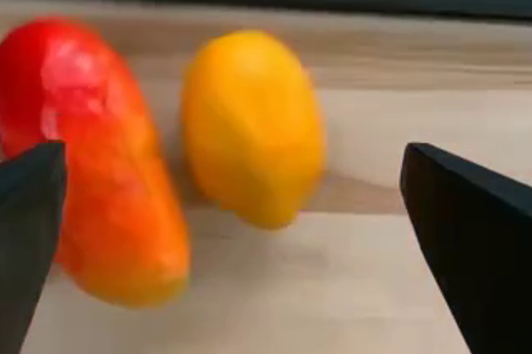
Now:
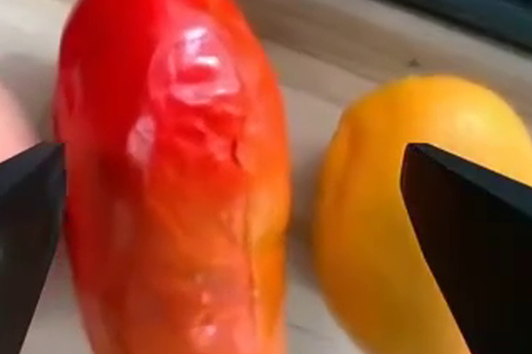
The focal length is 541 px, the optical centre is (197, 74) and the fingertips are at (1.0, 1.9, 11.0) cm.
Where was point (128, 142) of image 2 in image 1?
[45, 125]
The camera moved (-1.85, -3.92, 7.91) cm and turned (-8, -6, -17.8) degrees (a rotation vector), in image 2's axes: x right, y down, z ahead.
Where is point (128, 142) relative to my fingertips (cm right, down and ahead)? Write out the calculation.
Same point in image 1: (45, 125)
Lens distortion: small
Without the rotation = (45, 125) rotated by (8, 6, 17.8) degrees = (107, 11)
Disparity in y = 11 − 142 = -131 px
Pixels from centre = 11 − 74 = -63 px
Depth = (focal length × move down − pixels from centre × move ahead) ÷ disparity = (541 × (-3.92) − (-63) × 7.91) ÷ (-131) = (-2120.72 − (-498.33)) ÷ (-131) = -1622.39 ÷ (-131) = 12.4 cm
Right of the camera = (x − centre x) × depth ÷ focal length = (128 − 197) × 12.4 ÷ 541 = -1.6 cm
Down from the camera = (y − centre y) × depth ÷ focal length = (142 − 74) × 12.4 ÷ 541 = 1.6 cm
From the fingertips = (right, down, depth) − fingertips = (-1.6, 1.6, 12.4) − (1.0, 1.9, 11.0) = (-2.6, -0.3, 1.4) cm
Is that point where the fingertips would close? maybe
